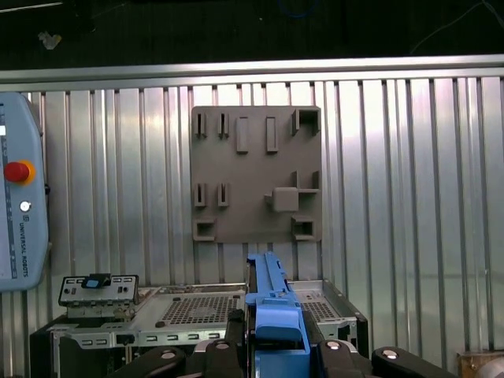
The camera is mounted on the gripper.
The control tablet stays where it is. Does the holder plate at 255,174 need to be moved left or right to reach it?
left
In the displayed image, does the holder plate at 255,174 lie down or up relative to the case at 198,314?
up
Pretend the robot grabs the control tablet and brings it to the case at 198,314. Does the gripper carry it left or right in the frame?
right
